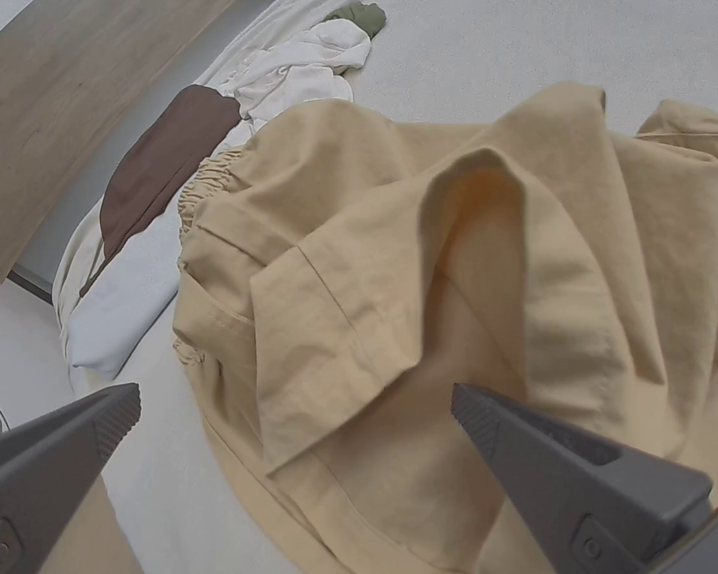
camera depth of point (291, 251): 134 mm
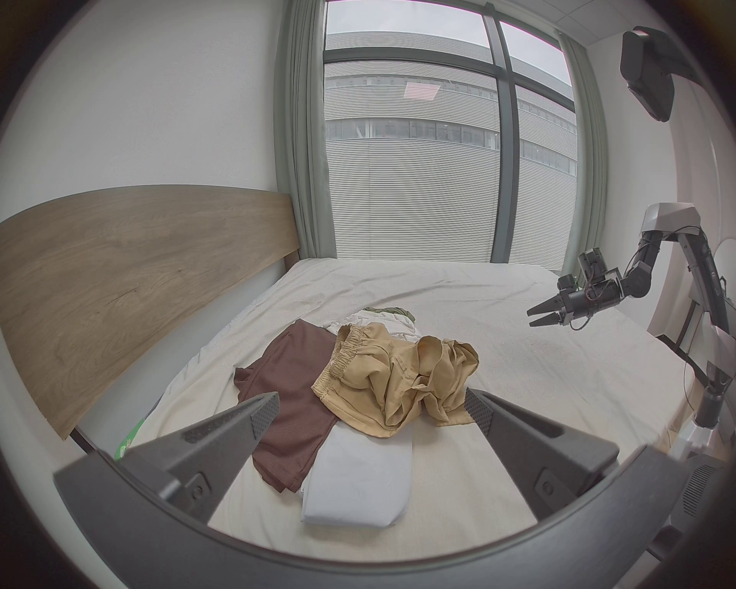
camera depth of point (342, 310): 708 mm
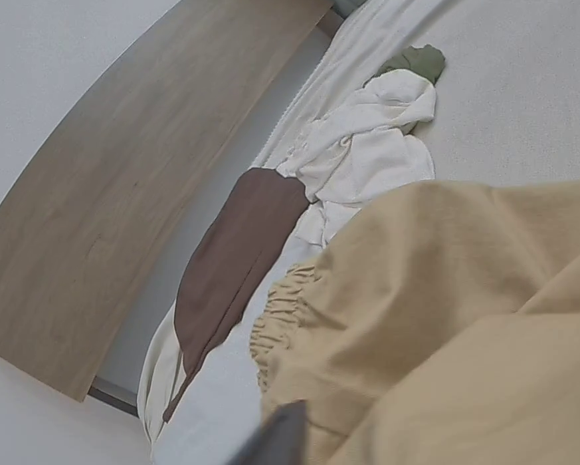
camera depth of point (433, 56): 350 mm
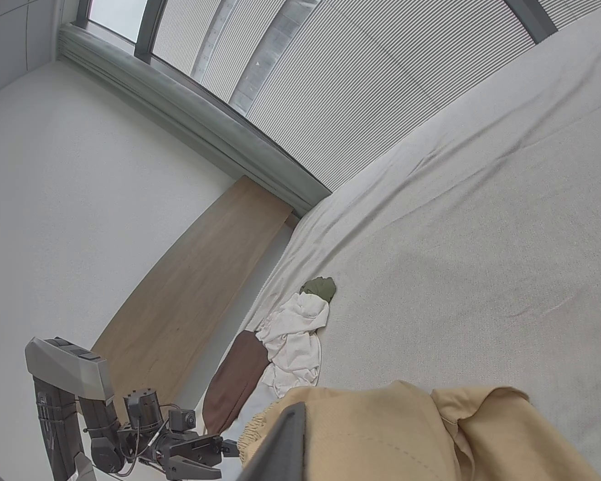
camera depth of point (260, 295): 1038 mm
